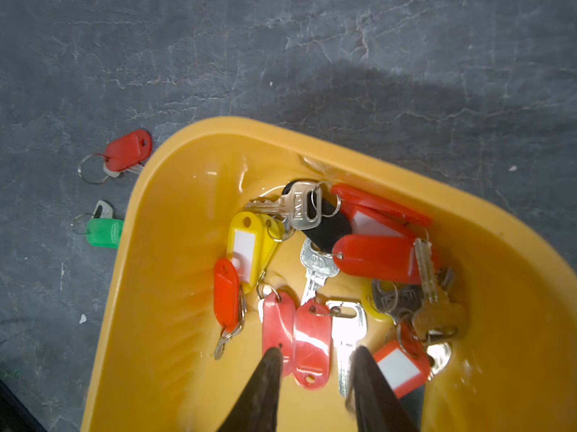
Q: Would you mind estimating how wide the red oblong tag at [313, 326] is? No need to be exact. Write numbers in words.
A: Two centimetres
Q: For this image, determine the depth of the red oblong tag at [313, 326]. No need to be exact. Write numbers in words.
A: Fourteen centimetres
